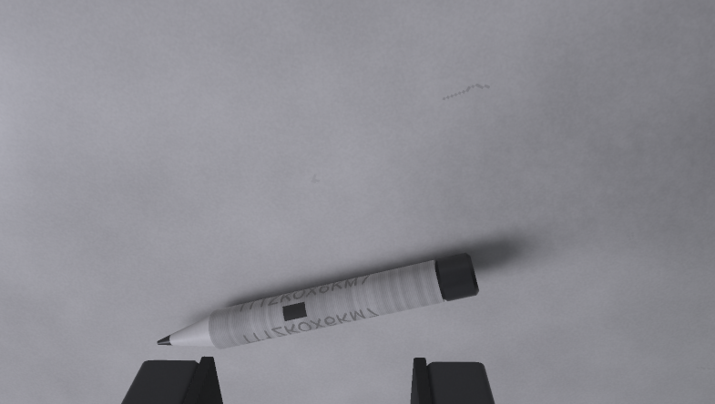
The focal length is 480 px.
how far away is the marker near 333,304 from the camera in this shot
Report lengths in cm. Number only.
13.5
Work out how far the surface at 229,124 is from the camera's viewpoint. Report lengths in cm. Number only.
11.8
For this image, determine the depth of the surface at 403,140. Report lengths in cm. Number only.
11.9
